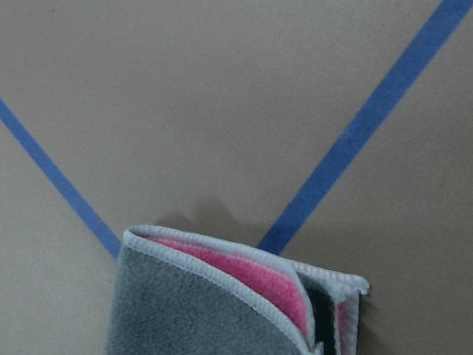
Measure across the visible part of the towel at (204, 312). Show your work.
Real size ~ 10.9 cm
Endpoints: (113, 297), (356, 337)
Size in the image = sqrt((356 - 113)**2 + (337 - 297)**2) = 246 px
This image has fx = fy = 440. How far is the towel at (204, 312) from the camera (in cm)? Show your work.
Depth = focal length * real size / size in the image = 440 * 10.9 / 246 = 19.5 cm
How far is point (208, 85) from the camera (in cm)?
21.0
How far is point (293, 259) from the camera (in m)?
0.190
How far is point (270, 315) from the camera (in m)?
0.164
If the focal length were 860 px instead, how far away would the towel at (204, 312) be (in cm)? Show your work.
Depth = focal length * real size / size in the image = 860 * 10.9 / 246 = 38.1 cm
